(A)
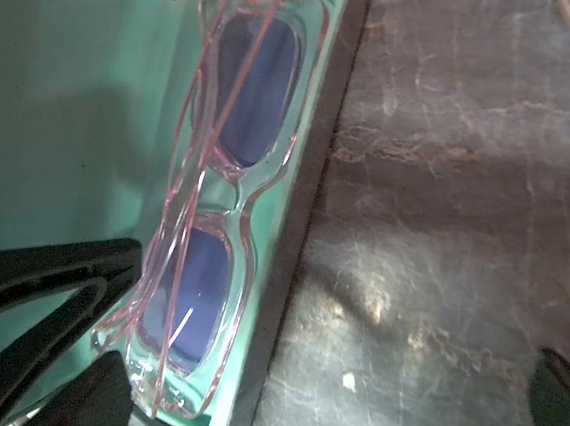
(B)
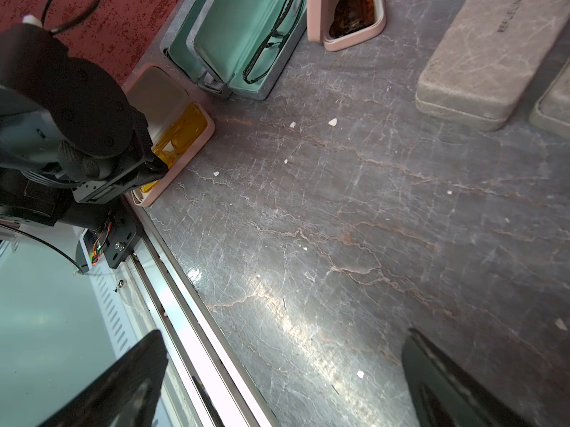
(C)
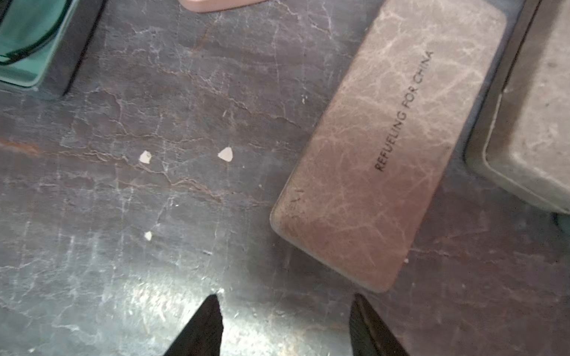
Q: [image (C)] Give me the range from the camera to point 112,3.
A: Around 157 mm
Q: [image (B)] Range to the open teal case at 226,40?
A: Around 305 mm
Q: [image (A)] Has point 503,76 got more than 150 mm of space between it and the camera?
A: Nope
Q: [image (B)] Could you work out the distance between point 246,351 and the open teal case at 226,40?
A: Around 342 mm
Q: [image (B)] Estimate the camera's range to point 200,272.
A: Around 282 mm
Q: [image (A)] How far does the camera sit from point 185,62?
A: Around 150 mm
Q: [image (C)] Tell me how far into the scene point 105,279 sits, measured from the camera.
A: Around 144 mm
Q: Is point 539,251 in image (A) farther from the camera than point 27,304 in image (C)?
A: Nope
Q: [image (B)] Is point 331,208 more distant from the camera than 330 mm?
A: Nope
